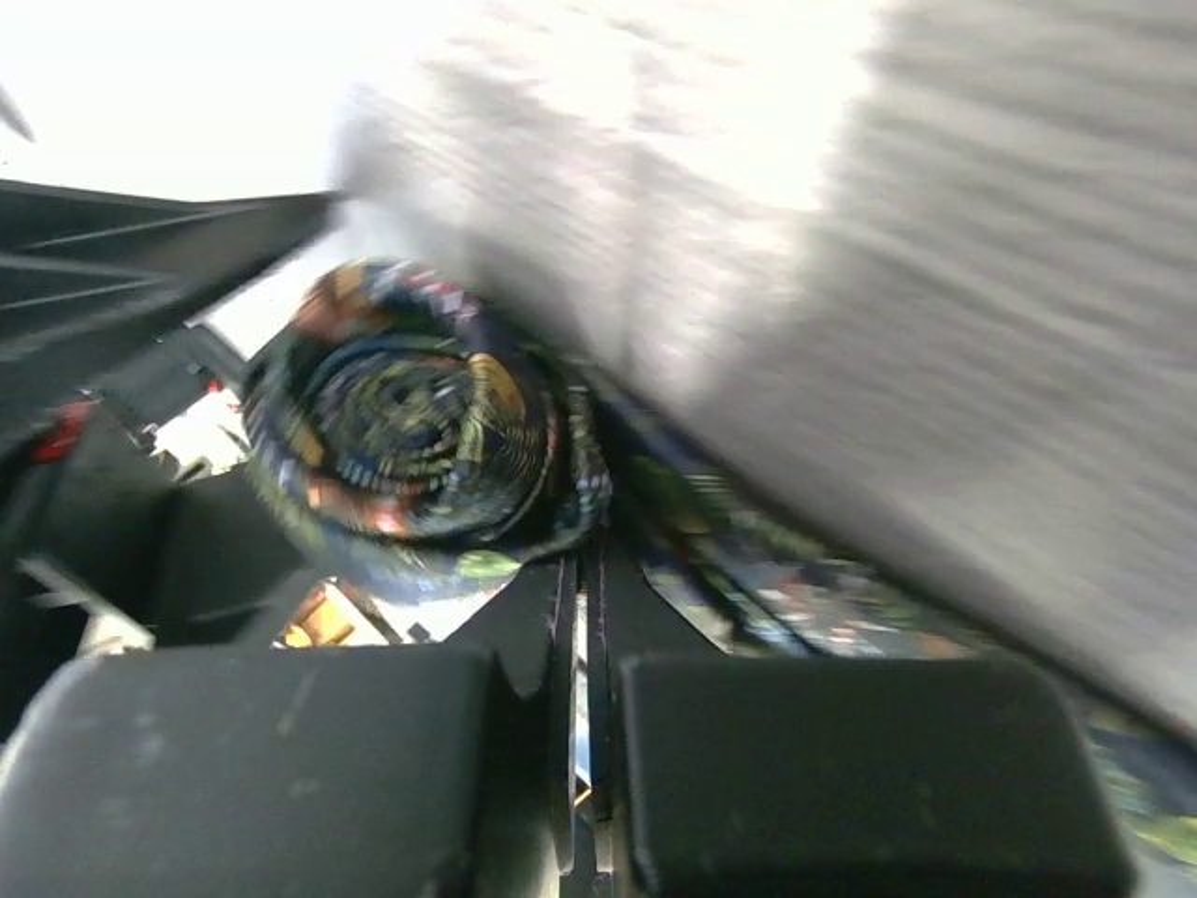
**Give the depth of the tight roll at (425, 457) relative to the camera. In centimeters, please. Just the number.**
12.0

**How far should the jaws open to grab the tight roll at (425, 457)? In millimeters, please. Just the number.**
59

